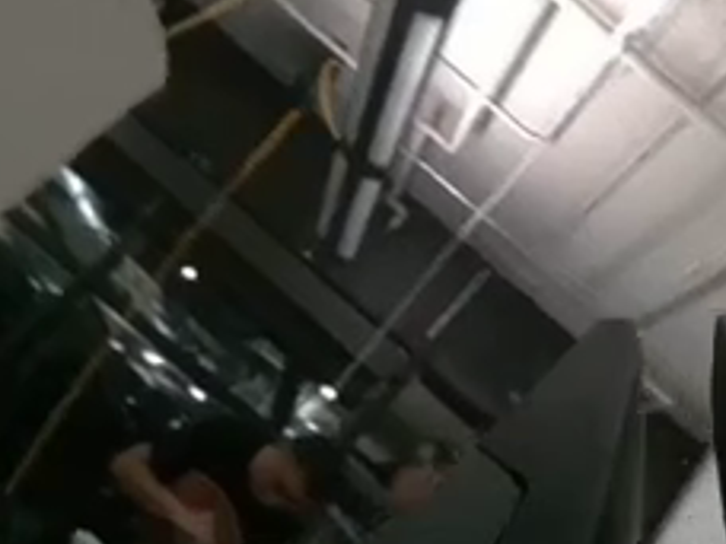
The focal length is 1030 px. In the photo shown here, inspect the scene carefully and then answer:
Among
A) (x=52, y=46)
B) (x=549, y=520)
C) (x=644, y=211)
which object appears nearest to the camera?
(x=549, y=520)

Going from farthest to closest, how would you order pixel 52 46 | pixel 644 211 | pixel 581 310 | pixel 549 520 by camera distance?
pixel 581 310 > pixel 644 211 > pixel 52 46 > pixel 549 520

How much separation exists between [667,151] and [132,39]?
127.73 inches

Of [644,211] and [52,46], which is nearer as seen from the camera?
[52,46]

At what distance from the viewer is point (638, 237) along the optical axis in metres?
3.773

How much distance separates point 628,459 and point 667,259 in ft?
12.529

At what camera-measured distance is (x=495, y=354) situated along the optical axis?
4.787m

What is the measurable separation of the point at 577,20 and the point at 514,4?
283mm

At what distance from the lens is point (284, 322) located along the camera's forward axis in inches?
193.45

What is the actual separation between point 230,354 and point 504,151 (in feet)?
5.394

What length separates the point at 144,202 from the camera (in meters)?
5.108

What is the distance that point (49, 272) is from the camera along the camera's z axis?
5.053 metres

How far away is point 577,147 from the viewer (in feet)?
11.947

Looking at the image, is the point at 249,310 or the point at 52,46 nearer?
the point at 52,46

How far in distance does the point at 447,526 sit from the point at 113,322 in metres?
5.032

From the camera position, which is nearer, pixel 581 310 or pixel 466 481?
pixel 466 481

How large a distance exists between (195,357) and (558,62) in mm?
2318

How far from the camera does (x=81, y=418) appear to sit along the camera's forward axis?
4.873m

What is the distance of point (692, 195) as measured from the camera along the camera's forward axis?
333.7 cm

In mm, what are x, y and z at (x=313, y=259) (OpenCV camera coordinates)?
(-205, -66, 4991)

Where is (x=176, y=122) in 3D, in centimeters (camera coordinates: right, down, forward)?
(-86.2, -72.9, 522.5)

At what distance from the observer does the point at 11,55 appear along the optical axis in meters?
0.185

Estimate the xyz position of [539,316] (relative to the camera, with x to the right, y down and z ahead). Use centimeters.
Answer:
(83.8, 21.2, 485.8)
